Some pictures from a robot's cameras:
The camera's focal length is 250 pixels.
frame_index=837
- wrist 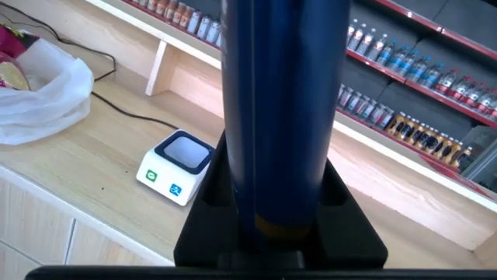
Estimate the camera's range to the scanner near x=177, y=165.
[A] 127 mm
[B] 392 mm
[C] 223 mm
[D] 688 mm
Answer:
B
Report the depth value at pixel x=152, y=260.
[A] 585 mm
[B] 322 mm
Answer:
B
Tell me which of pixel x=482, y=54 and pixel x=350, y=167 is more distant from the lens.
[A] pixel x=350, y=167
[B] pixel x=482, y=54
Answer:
B
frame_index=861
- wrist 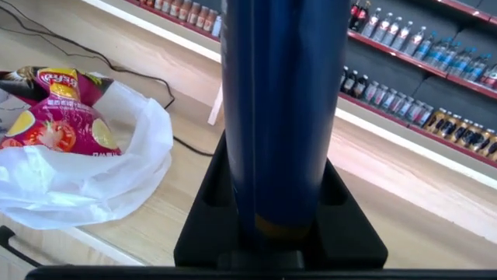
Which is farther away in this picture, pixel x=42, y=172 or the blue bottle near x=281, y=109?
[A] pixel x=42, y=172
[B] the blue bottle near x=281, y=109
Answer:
A
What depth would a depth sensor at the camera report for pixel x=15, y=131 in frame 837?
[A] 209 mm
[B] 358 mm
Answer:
B
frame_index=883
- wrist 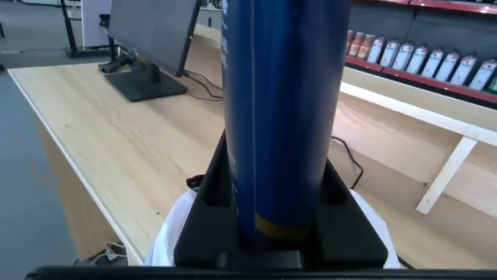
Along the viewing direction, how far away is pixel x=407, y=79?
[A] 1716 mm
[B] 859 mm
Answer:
A
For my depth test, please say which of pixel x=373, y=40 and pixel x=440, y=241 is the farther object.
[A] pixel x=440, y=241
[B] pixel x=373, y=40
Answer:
B
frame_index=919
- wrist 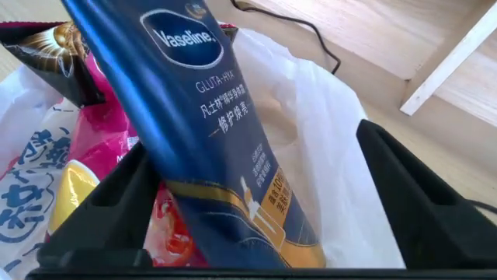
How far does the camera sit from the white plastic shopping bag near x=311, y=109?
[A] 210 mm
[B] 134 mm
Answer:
A
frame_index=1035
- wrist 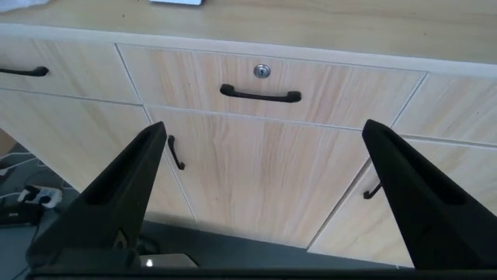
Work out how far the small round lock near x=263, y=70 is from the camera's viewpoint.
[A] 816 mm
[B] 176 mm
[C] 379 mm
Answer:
C
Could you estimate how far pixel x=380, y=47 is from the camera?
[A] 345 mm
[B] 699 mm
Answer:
A
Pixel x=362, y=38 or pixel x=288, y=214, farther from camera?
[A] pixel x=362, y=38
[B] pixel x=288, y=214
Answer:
B
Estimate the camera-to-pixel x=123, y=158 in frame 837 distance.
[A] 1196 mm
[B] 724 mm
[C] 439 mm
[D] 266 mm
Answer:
C
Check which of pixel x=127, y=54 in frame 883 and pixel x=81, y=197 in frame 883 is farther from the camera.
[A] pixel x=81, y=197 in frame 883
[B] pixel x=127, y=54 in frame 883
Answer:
A
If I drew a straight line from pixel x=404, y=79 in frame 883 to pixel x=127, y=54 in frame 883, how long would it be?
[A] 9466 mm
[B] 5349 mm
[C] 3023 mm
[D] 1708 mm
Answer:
D
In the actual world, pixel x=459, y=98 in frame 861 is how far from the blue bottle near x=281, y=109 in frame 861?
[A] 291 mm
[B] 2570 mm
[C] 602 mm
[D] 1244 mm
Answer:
B
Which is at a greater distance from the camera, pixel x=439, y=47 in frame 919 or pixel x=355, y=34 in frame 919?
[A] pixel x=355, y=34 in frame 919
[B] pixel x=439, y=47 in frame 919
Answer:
A
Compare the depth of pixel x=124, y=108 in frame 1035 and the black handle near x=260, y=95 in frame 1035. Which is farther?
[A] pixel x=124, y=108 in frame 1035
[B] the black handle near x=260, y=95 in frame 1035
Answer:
A
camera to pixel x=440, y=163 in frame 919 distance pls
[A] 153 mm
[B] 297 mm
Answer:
B
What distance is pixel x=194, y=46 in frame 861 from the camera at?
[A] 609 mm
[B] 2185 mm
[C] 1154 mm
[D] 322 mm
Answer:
A
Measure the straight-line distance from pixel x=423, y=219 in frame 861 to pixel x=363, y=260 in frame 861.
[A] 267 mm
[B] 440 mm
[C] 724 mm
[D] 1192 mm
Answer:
C
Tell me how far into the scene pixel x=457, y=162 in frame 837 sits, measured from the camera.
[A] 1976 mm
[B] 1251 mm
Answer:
A
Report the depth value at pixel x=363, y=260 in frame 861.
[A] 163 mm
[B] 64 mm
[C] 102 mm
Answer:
B
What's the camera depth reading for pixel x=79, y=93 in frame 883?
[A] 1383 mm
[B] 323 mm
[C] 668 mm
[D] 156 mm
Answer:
C
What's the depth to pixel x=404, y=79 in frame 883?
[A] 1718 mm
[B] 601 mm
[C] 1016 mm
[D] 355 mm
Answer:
A
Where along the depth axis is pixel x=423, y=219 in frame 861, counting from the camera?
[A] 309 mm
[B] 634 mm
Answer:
B
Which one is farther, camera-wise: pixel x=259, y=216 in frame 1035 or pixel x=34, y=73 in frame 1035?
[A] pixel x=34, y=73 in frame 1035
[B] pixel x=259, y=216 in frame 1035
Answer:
B
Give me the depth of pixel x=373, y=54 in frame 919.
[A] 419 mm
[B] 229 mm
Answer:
A
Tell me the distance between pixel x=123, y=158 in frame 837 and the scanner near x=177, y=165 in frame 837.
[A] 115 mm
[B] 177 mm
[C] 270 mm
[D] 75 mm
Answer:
A
